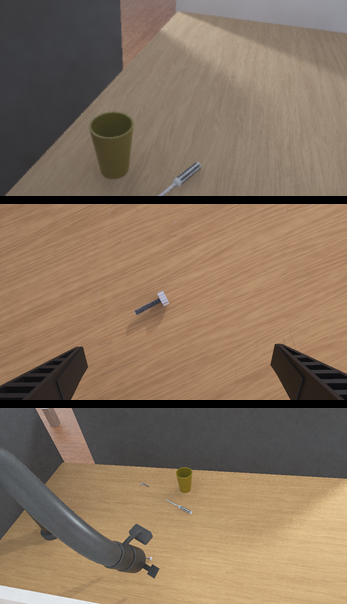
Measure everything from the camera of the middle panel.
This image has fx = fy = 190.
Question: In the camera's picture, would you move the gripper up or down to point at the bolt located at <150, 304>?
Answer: up

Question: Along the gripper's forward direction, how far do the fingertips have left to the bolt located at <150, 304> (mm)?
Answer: 47

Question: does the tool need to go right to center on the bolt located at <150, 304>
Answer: No

